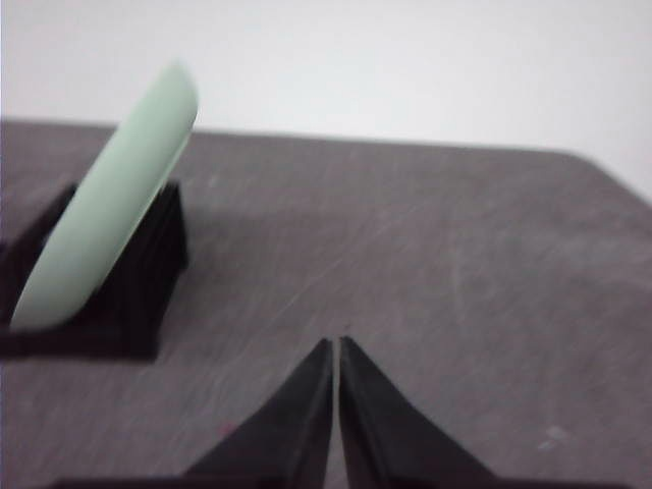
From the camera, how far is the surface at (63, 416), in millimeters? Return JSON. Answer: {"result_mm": 264}
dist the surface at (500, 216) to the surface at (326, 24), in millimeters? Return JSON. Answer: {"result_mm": 353}
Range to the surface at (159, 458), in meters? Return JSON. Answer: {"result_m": 0.246}
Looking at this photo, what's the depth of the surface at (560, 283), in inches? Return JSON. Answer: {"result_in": 16.3}
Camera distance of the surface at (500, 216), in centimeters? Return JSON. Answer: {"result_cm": 51.8}
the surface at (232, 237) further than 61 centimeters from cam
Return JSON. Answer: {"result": false}
